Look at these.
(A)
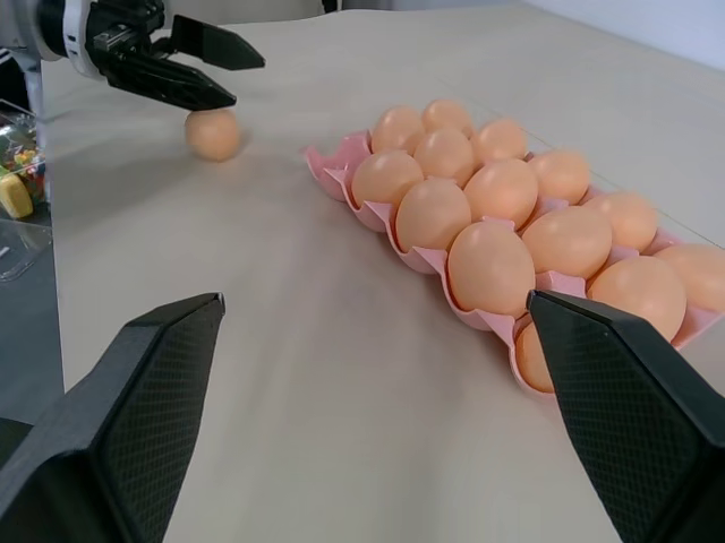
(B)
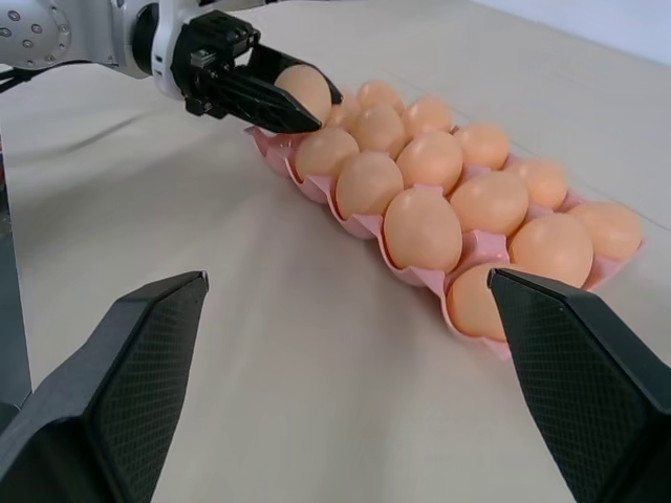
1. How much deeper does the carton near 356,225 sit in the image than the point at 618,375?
180 mm.
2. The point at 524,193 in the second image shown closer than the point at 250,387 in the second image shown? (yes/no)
No.
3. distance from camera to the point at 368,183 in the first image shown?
265 mm.
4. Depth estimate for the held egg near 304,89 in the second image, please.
261 mm.
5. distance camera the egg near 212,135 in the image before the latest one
327 mm.
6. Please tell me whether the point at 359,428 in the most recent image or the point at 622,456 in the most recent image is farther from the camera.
The point at 359,428 in the most recent image.
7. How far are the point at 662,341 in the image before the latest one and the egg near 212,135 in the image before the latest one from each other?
319 mm.
